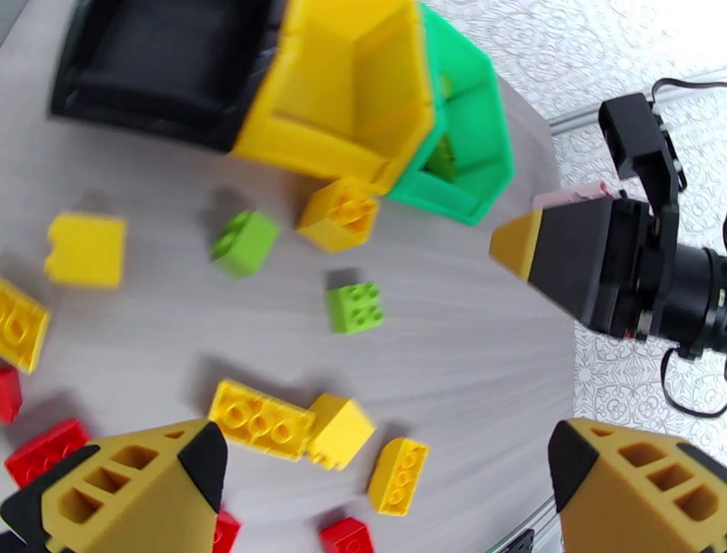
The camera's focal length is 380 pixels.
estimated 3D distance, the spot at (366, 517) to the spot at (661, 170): 12.9 inches
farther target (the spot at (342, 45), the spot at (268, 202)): the spot at (342, 45)
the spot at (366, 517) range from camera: 10.3 inches
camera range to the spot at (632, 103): 6.7 inches
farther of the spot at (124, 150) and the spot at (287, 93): the spot at (287, 93)
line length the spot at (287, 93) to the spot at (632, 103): 9.5 inches
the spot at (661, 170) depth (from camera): 6.6 inches
